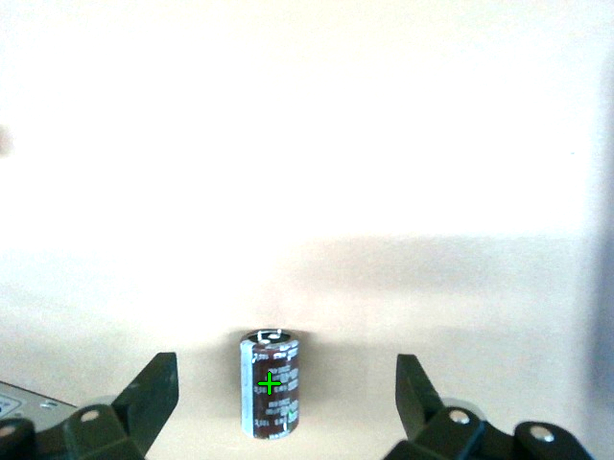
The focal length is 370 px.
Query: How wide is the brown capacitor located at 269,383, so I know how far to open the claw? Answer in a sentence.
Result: The real-world width of the brown capacitor located at 269,383 is close to 1.1 inches.
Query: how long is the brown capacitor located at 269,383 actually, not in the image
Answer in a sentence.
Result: Lengthwise, the brown capacitor located at 269,383 comes in at around 2.1 inches.
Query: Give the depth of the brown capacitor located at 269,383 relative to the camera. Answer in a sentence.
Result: The image puts the brown capacitor located at 269,383 at a depth of 7.0 inches.
